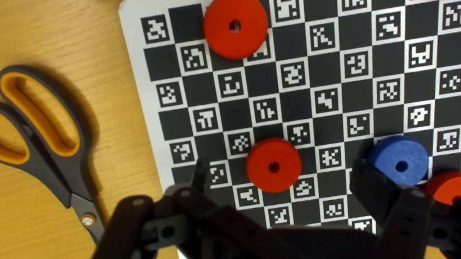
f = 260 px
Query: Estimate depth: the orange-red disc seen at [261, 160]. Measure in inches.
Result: around 6.7 in
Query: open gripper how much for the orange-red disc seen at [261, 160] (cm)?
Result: around 3.6 cm
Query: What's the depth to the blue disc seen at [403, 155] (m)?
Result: around 0.172 m
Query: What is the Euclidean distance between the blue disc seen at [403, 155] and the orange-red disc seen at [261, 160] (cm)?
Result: around 9.3 cm
